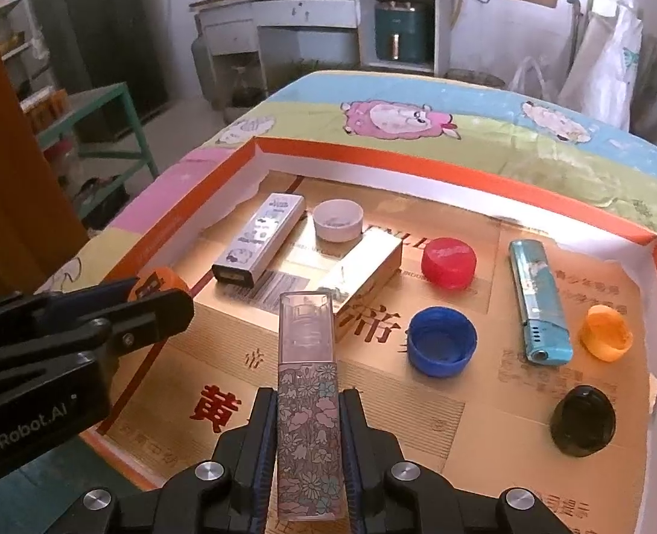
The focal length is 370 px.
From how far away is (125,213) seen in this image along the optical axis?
27.5 cm

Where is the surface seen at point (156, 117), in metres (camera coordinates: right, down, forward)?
(-1.208, -1.102, 2.320)

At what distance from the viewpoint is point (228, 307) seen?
188 millimetres

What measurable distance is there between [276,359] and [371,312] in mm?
51

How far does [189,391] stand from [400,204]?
0.172 meters

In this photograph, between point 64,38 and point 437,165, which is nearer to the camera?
point 437,165

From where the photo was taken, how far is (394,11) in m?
1.305

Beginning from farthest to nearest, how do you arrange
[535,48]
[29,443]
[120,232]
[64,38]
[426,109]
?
1. [64,38]
2. [535,48]
3. [426,109]
4. [120,232]
5. [29,443]

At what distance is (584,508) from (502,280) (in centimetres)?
12.6

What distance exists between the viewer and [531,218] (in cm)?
21.4

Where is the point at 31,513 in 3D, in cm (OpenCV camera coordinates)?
(-15.0, 12.0, 11.0)

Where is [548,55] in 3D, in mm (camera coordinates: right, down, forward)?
(1083, -1068, 1380)

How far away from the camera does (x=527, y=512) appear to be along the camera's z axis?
0.182 feet

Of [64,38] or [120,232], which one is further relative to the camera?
[64,38]

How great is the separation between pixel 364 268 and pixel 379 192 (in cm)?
9.6

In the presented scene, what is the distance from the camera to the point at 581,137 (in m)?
0.335

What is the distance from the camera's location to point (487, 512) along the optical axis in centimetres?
6.2

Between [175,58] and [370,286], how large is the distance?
2.845 metres

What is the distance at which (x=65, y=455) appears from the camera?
0.445 feet

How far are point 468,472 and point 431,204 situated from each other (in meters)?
0.170

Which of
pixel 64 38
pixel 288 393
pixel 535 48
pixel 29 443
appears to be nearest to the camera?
pixel 29 443

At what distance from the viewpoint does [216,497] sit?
0.218 ft

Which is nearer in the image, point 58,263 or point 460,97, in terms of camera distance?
point 58,263
